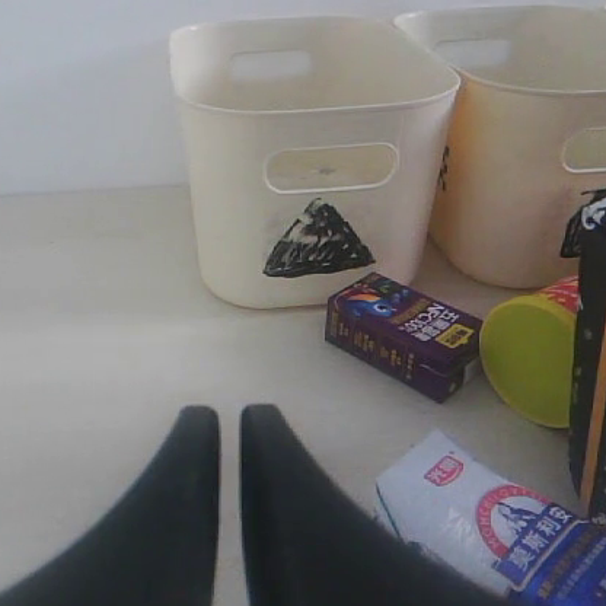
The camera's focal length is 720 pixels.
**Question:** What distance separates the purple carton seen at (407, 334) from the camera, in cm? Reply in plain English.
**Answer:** The purple carton seen at (407, 334) is at a depth of 40.1 cm.

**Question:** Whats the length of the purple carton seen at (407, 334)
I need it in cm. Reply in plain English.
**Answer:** The length of the purple carton seen at (407, 334) is about 9.1 cm.

